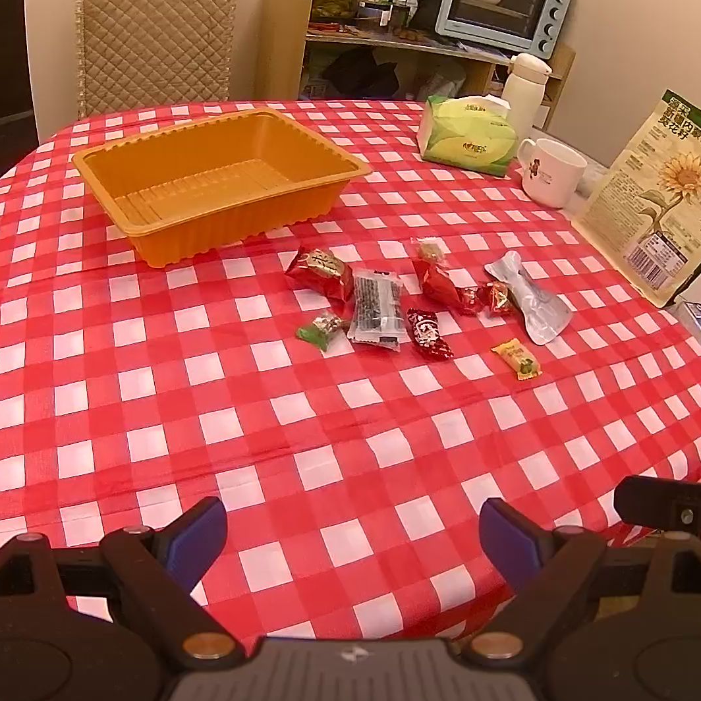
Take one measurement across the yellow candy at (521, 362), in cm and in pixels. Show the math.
True size: about 4.4 cm
Edges: (503, 342), (535, 378)
Apparent size = sqrt((535 - 503)^2 + (378 - 342)^2) = 48 px
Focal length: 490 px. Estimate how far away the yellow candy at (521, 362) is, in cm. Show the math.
Depth = focal length * true size / apparent size = 490 * 4.4 / 48 = 44.9 cm
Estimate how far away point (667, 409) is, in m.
0.439
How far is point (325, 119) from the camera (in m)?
0.717
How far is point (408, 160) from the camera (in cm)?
66.2
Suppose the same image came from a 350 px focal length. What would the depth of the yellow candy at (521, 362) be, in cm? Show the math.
Depth = focal length * true size / apparent size = 350 * 4.4 / 48 = 32.1 cm
